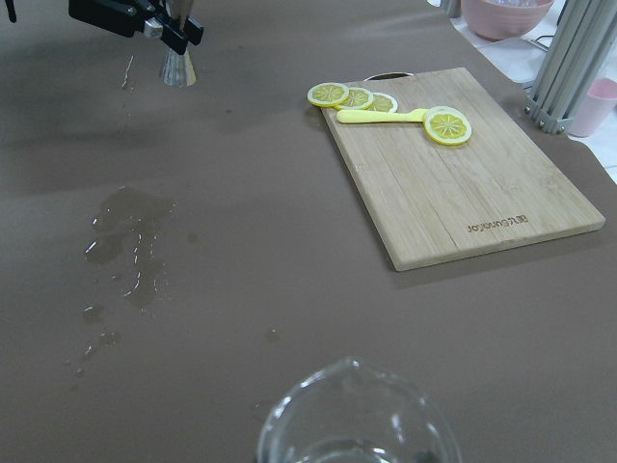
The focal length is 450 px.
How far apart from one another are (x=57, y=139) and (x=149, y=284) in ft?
0.938

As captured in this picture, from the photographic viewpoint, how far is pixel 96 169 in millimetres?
547

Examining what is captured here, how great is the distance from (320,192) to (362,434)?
27.2cm

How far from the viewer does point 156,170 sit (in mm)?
547

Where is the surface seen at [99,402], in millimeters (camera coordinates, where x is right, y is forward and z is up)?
(-170, 361, -140)

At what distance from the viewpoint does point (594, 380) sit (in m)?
0.377

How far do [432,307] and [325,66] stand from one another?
1.490 feet

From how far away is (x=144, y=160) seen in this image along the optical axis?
55.9cm

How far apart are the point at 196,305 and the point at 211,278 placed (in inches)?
1.28

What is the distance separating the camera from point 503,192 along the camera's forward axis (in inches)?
19.72

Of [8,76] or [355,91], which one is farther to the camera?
[8,76]

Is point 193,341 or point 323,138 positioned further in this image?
point 323,138

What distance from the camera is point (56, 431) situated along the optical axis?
34.6 centimetres

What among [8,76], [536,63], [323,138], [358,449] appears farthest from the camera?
[536,63]

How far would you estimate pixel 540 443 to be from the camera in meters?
0.343

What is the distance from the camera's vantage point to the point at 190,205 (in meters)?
0.508

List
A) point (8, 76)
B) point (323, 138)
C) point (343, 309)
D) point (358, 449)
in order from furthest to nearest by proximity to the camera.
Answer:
point (8, 76)
point (323, 138)
point (343, 309)
point (358, 449)

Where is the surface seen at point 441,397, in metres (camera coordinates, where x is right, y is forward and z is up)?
(0.108, 0.366, -0.138)

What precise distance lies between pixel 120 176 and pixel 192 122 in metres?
0.130

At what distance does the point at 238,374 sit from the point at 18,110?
1.708ft

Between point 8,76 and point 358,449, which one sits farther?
point 8,76

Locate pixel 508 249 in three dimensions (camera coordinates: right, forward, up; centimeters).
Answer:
(20.9, 46.9, -2.0)

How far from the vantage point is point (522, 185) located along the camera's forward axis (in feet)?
1.671
